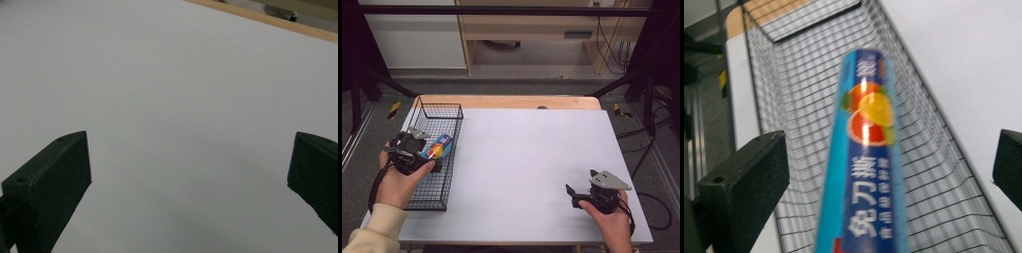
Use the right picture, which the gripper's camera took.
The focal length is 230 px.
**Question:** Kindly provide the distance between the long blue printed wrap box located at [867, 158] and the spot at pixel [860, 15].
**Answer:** 0.254 m

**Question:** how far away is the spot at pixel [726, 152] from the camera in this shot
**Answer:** 1.080 m

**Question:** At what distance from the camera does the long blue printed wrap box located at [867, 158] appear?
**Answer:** 0.146 m

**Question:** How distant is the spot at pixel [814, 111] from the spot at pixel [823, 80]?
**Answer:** 0.044 m

